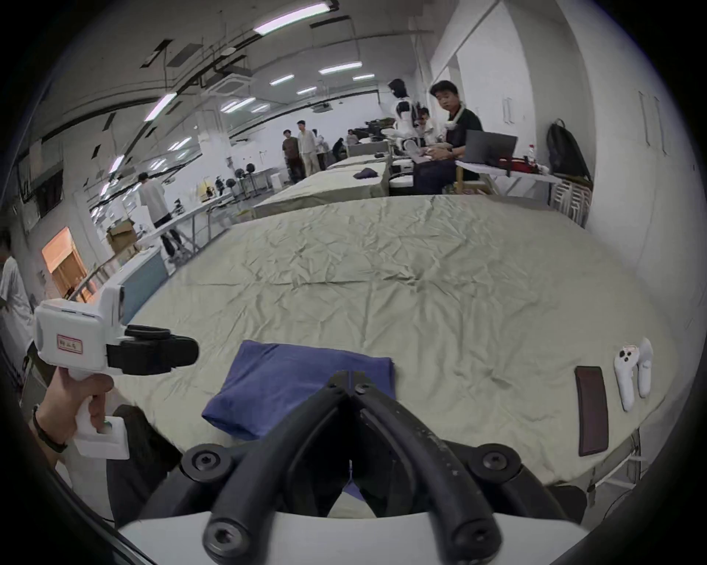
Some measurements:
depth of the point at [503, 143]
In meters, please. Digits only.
0.777

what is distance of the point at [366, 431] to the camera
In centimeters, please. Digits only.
7.0

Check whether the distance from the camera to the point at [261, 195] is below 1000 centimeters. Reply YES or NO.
YES.

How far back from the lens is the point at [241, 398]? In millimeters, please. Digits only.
260

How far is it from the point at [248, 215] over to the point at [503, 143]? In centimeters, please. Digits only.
429.5

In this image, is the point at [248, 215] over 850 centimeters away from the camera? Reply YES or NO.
NO.

